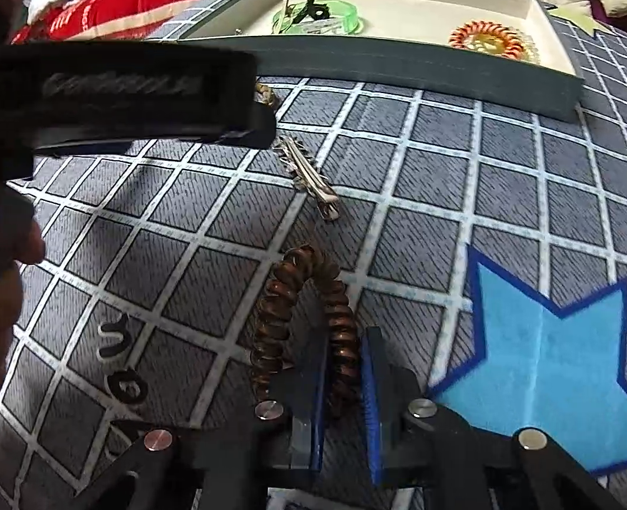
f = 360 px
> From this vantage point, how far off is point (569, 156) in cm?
Approximately 16.9 cm
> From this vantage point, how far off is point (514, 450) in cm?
Approximately 6.1 cm
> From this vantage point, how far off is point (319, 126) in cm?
Approximately 19.9 cm
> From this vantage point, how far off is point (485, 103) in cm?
Approximately 19.8 cm
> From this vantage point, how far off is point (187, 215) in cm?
Approximately 17.5 cm
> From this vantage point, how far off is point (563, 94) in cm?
Approximately 16.9 cm
